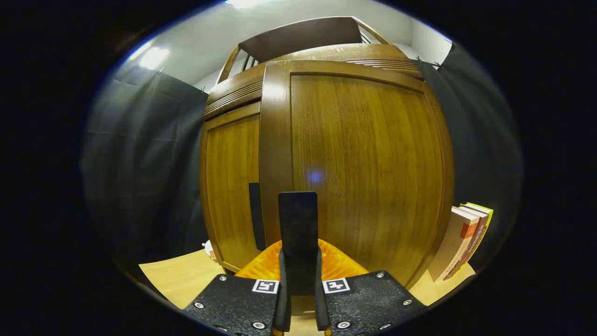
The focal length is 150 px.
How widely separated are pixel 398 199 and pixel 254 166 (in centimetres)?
25.2

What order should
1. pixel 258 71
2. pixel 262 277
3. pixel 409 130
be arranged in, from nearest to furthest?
1. pixel 262 277
2. pixel 409 130
3. pixel 258 71

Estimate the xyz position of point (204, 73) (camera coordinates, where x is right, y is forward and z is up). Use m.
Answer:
(-1.635, 1.630, 1.906)

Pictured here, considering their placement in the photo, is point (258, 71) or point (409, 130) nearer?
point (409, 130)

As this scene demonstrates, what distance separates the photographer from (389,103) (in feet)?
0.54

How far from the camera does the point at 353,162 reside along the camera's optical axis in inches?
6.82

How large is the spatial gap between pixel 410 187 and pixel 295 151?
6.44 inches

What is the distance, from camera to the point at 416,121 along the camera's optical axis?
6.24 inches

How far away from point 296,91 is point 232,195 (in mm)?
261

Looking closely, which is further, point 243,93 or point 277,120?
point 243,93

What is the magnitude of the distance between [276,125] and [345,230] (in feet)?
0.57

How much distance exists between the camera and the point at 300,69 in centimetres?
17.1

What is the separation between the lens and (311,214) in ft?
0.34

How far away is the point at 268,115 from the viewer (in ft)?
0.57

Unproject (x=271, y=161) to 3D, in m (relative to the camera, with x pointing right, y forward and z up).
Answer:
(-0.033, 0.172, 0.014)

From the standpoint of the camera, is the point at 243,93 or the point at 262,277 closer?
the point at 262,277

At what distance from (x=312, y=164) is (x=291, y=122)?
0.07m

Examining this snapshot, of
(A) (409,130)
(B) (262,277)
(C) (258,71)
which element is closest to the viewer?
(B) (262,277)

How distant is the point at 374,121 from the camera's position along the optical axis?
16.9cm

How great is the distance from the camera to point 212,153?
1.074 ft

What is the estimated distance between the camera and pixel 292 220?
104mm

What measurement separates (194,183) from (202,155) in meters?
0.82

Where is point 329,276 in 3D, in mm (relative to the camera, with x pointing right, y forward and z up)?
(19, 72, -75)
